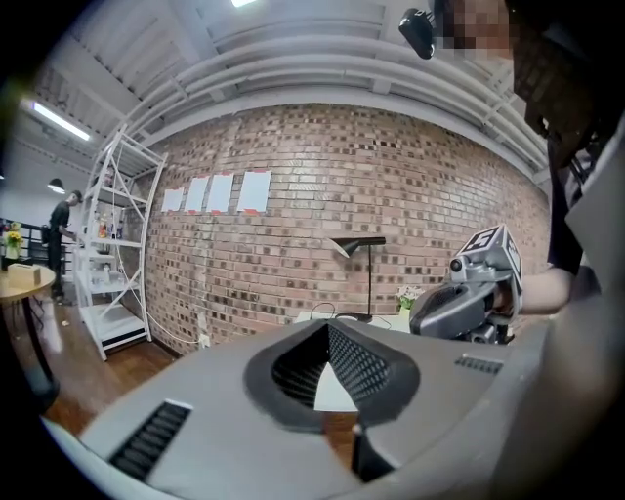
* **camera proximity the lamp at x=356, y=244 vs point x=325, y=211:** lamp at x=356, y=244
* **measured depth of point x=244, y=264 (meters):** 0.866
* **camera range to point x=284, y=239 (meters):** 0.873
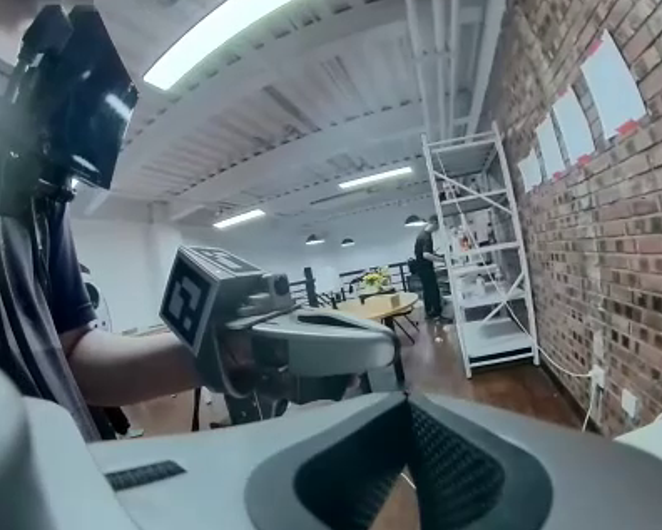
* **camera proximity point x=500, y=214 vs point x=402, y=152:** point x=500, y=214
* **measured depth of point x=497, y=193 (meters):** 1.528
* **camera range to point x=470, y=387 (meters):** 1.537
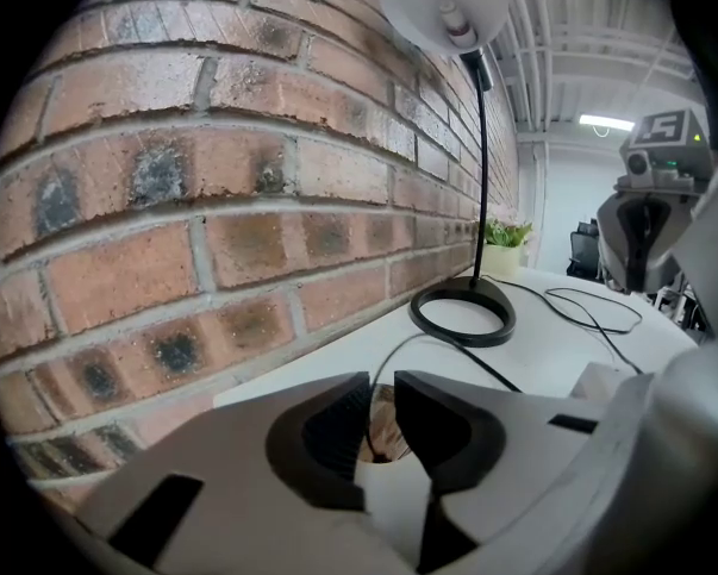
* **camera proximity point x=269, y=281 vs point x=357, y=305:** point x=269, y=281
* **measured depth of point x=359, y=336 (meters):** 0.192
* **camera range to point x=241, y=372 (meters):** 0.128
